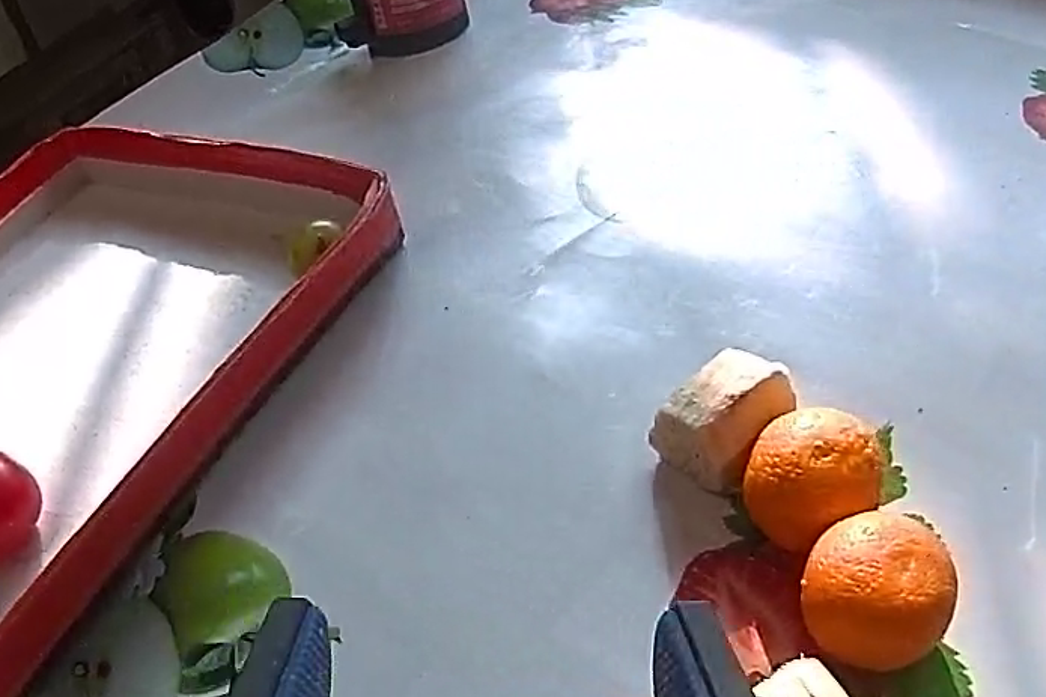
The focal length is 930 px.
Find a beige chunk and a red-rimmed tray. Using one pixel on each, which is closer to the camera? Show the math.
Beige chunk: at (706, 425), depth ≈ 21.9 cm
Red-rimmed tray: at (113, 303), depth ≈ 34.5 cm
Depths: 21.9 < 34.5
Closer to the camera: beige chunk
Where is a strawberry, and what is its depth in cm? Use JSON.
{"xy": [748, 581], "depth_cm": 21.5}
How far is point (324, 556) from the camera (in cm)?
24.8
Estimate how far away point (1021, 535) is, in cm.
20.2
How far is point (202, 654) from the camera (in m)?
0.233
